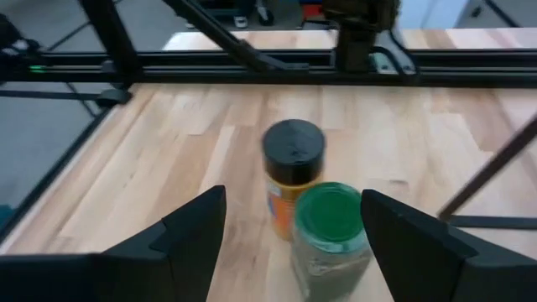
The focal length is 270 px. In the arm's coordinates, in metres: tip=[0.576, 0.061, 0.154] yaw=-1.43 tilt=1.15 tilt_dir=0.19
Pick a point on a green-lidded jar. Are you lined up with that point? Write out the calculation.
Green-lidded jar: at (331, 226)
Going straight down, the gripper lands at: (300, 280)
Offset right in the image ≈ 0.019 m
Offset up in the image ≈ 0.011 m
Image right, in the arm's axes = (cos(yaw), sin(yaw)) = (cos(-1.43), sin(-1.43)) = (0.140, -0.990)
Image up, in the arm's axes = (-sin(yaw), cos(yaw)) = (0.990, 0.140)
Move = offset right * image right + offset up * image up = 0.019 * (0.140, -0.990) + 0.011 * (0.990, 0.140) = (0.014, -0.017) m
New position = tip + move = (0.576, 0.061) + (0.014, -0.017) = (0.590, 0.044) m
Distance to move = sqrt(0.014^2 + (-0.017)^2) = 0.022 m
Lined up (within 0.02 m)? 0.022 >= 0.02, so no
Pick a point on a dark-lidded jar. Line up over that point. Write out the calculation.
Dark-lidded jar: at (294, 169)
Going straight down, the gripper lands at: (300, 280)
Offset right in the image ≈ 0.001 m
Offset up in the image ≈ 0.053 m
Image right, in the arm's axes = (cos(yaw), sin(yaw)) = (cos(-1.43), sin(-1.43)) = (0.140, -0.990)
Image up, in the arm's axes = (-sin(yaw), cos(yaw)) = (0.990, 0.140)
Move = offset right * image right + offset up * image up = 0.001 * (0.140, -0.990) + 0.053 * (0.990, 0.140) = (0.053, 0.006) m
New position = tip + move = (0.576, 0.061) + (0.053, 0.006) = (0.629, 0.067) m
Distance to move = sqrt(0.053^2 + 0.006^2) = 0.053 m
Lined up before moving (within 0.02 m)? 0.053 >= 0.02, so no
